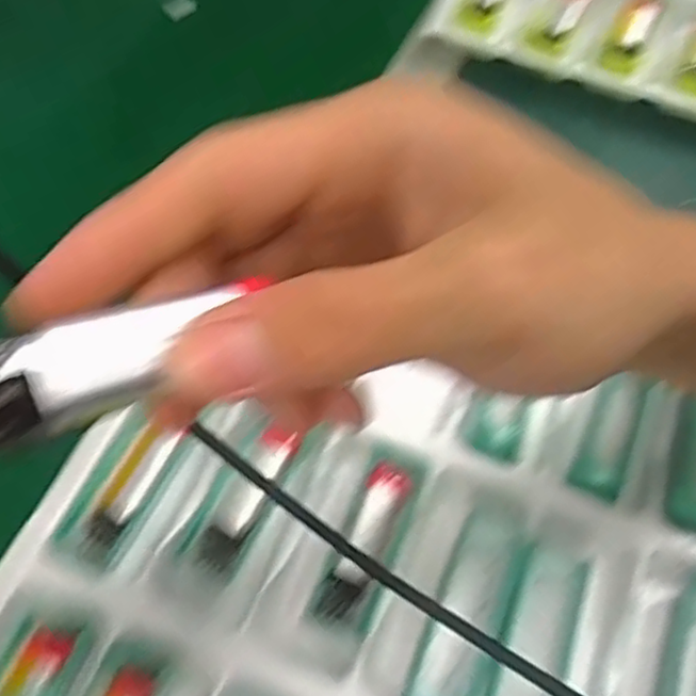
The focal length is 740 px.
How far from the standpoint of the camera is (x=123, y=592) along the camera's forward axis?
13.16 inches

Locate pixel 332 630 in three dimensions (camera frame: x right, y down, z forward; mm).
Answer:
(-6, 119, 326)

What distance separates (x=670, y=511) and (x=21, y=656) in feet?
0.922

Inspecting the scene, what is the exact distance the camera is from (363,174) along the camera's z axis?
0.144 meters

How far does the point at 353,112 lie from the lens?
0.474 feet

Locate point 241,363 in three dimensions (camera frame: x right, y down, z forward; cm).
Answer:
(-1.9, 0.2, 13.7)

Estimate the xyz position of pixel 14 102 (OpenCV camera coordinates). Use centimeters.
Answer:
(-28.5, -21.3, 64.8)

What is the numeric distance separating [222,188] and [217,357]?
0.034m

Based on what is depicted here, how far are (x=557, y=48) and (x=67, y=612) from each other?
412 mm

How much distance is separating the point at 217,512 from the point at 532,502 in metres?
0.143

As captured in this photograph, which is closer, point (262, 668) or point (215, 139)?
point (215, 139)

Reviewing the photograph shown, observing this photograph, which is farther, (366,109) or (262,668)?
(262,668)

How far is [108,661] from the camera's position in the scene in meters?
0.323

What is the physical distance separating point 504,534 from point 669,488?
0.258ft

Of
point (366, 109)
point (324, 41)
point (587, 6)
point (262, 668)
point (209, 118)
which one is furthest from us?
point (209, 118)

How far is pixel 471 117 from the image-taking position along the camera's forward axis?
142 mm

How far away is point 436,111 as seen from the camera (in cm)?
14.2

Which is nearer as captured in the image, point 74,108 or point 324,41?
point 324,41

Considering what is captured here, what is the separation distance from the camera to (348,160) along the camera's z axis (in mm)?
144

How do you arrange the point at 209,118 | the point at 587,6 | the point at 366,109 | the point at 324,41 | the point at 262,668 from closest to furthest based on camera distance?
the point at 366,109 < the point at 262,668 < the point at 587,6 < the point at 324,41 < the point at 209,118

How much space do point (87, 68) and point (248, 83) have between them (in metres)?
0.146

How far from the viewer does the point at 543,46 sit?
0.453 metres

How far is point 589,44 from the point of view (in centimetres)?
45.5
